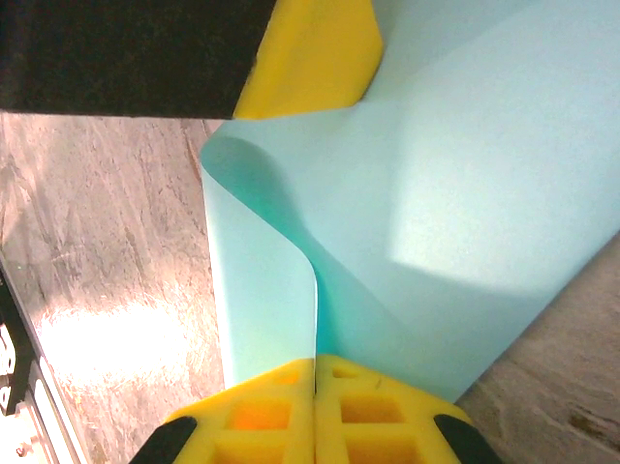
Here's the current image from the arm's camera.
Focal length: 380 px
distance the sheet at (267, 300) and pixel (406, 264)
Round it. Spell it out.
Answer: Four centimetres
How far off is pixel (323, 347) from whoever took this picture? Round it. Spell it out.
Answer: Ten centimetres
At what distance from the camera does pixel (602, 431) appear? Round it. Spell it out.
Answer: Six centimetres
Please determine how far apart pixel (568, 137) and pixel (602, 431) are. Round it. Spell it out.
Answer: Five centimetres
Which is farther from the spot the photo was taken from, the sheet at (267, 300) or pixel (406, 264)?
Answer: The sheet at (267, 300)
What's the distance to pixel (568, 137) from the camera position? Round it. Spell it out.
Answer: Seven centimetres
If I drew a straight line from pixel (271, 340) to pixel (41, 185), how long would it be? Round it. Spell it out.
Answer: Twenty-two centimetres
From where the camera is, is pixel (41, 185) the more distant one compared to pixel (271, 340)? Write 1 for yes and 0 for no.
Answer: 1
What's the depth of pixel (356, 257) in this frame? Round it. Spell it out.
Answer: Nine centimetres
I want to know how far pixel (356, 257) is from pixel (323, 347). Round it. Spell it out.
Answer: Three centimetres
